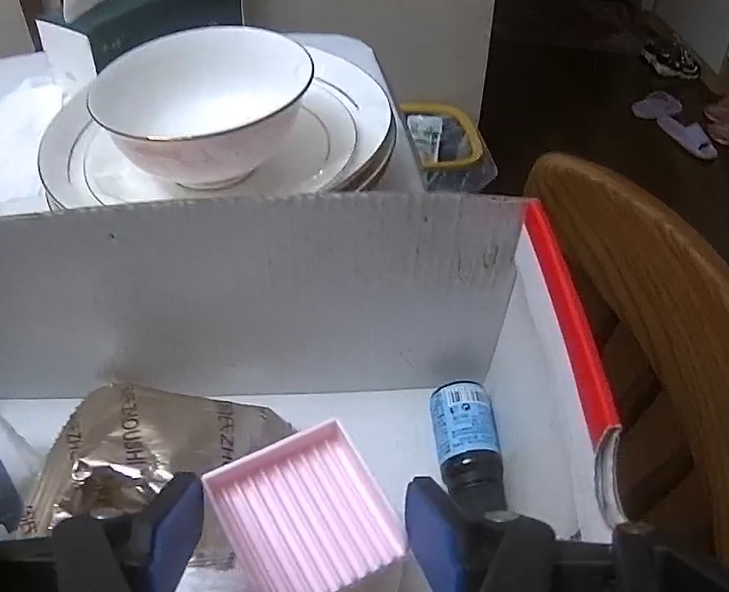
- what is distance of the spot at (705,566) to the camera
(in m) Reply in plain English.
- About 0.074 metres.
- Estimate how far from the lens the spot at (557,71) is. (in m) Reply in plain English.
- Close to 2.125 metres.
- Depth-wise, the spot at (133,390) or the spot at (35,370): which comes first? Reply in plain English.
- That would be the spot at (133,390).
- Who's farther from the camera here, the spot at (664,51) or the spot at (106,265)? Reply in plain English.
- The farther one is the spot at (664,51).
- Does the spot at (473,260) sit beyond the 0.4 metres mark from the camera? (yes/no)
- No.
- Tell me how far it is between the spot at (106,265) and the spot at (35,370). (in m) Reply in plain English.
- I'd say 0.080 metres.
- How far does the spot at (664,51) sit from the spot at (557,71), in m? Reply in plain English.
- Around 0.591 metres.
